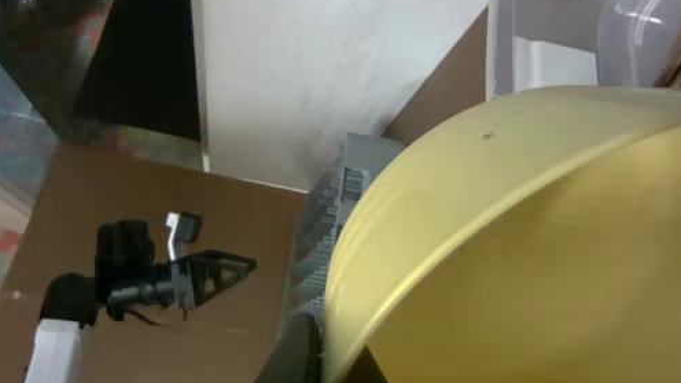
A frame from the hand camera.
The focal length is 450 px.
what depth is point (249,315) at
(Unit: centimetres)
Approx. 117.2 centimetres
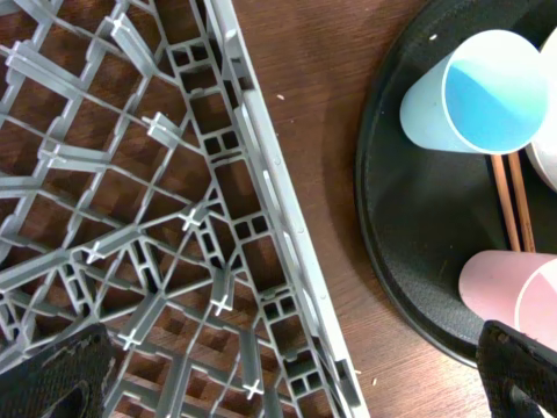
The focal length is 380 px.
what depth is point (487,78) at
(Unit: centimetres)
Approx. 25.4 centimetres
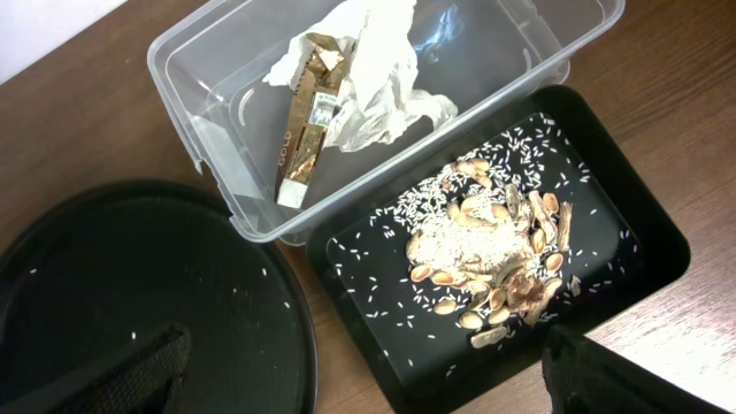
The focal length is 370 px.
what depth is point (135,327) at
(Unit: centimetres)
Approx. 37.2 centimetres
